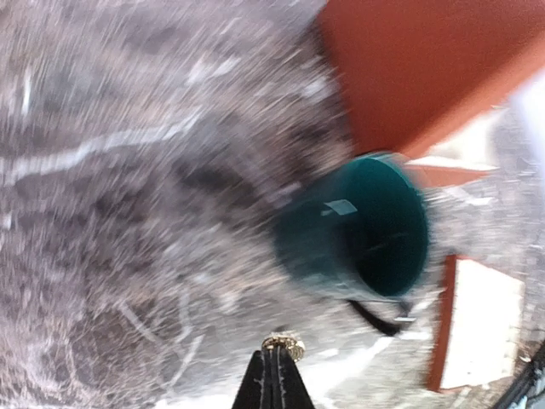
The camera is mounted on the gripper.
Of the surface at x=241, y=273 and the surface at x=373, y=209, the surface at x=373, y=209 is higher.
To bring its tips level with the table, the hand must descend eleven centimetres.
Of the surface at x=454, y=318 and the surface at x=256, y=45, the surface at x=256, y=45 is lower.
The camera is twenty-one centimetres above the table.
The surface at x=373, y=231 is three centimetres above the table.
